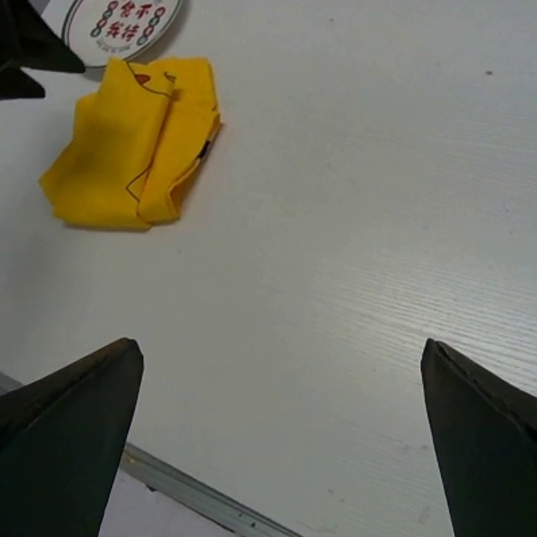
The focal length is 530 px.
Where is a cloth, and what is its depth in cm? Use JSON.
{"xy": [145, 133], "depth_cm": 60.5}
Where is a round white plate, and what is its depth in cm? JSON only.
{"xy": [130, 4], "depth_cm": 75.9}
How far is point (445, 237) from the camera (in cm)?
49.4
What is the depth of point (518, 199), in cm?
48.2
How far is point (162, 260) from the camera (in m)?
0.59
